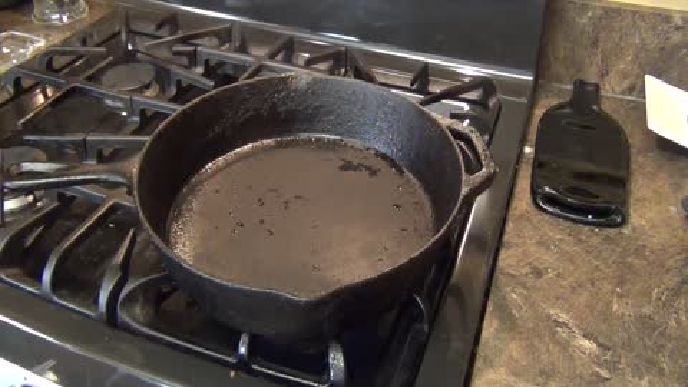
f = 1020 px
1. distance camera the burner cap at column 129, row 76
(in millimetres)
1421 millimetres
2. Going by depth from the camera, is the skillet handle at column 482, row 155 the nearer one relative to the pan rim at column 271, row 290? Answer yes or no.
No
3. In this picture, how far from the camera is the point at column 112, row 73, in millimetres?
1425 millimetres
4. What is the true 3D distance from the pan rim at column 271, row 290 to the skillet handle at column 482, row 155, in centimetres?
29 centimetres
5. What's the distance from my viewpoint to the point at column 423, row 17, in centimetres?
146 centimetres
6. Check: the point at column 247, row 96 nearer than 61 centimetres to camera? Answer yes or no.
No
